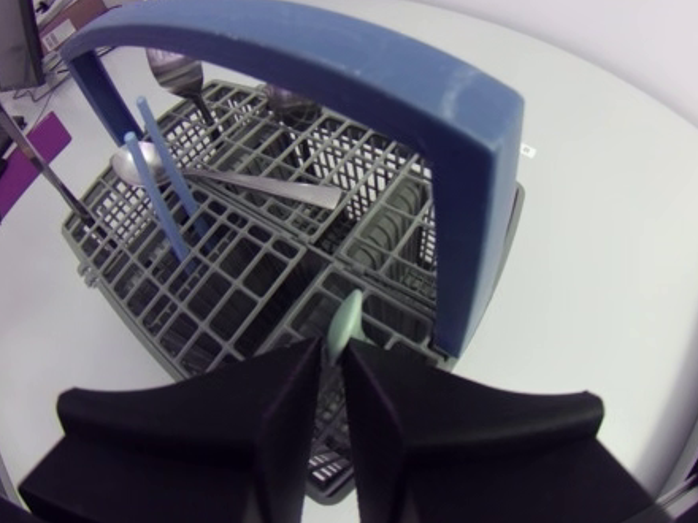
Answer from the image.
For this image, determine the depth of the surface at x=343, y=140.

Looks like 0.169 m.

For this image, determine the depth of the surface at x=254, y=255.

Looks like 0.147 m.

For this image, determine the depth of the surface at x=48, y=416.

Looks like 0.230 m.

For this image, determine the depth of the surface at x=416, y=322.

Looks like 0.123 m.

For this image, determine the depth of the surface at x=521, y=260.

Looks like 0.255 m.

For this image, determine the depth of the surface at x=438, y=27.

Looks like 0.440 m.

